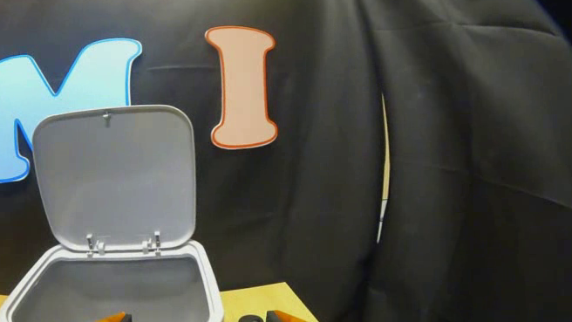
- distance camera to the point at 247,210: 0.61 metres
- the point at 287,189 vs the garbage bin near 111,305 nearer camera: The garbage bin near 111,305
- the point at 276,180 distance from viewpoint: 0.63 metres
